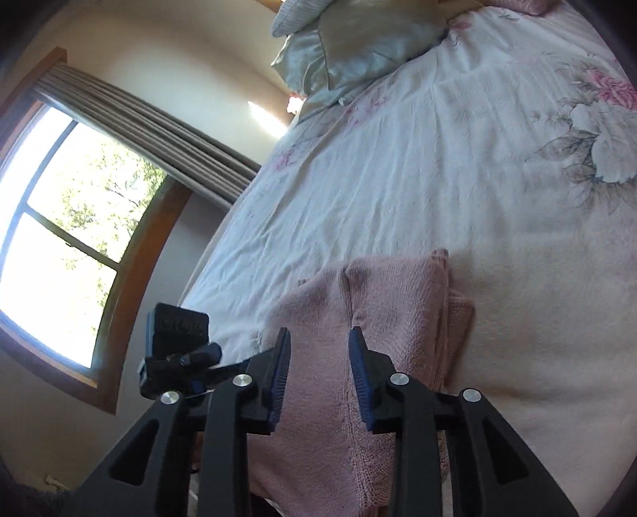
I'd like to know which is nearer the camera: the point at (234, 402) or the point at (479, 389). The point at (234, 402).
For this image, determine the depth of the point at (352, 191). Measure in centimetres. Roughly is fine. Roughly 37 cm.
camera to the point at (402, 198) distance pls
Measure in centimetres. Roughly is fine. Roughly 28 cm.
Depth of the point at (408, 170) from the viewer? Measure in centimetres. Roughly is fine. Roughly 29 cm.
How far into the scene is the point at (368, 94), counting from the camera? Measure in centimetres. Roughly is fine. Roughly 51 cm.
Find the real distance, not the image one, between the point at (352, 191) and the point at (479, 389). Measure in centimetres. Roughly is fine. Roughly 32 cm.
